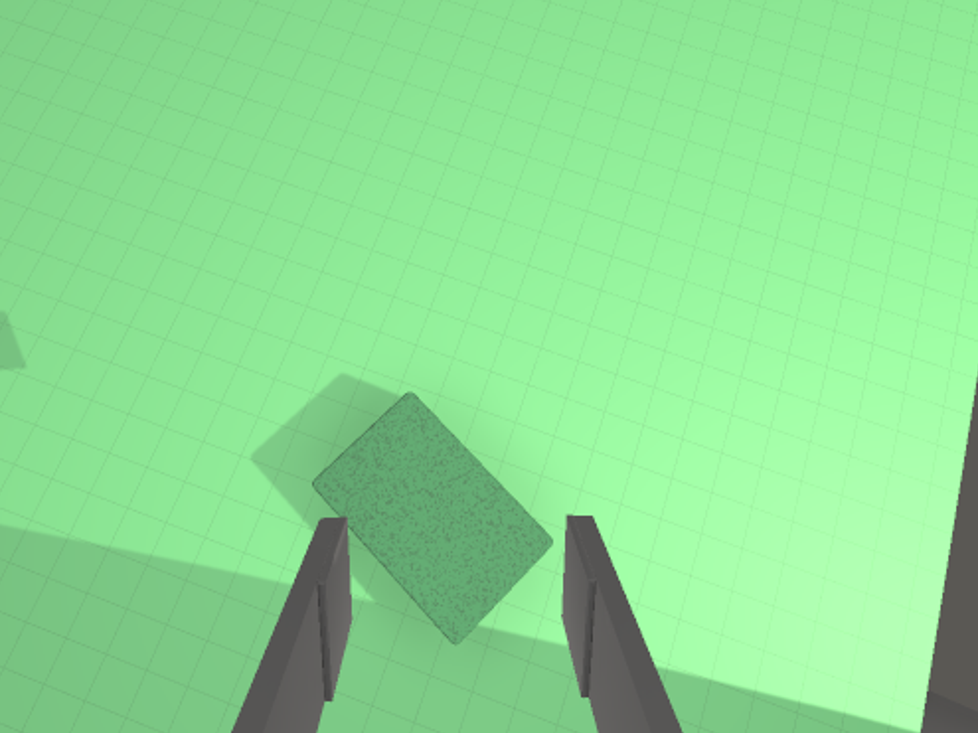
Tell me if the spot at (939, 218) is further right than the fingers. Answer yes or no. yes
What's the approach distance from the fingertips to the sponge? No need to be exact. 155 mm
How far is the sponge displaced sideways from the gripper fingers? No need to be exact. left 11 mm
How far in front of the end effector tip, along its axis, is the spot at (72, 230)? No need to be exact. 266 mm
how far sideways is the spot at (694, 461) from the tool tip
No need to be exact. right 128 mm
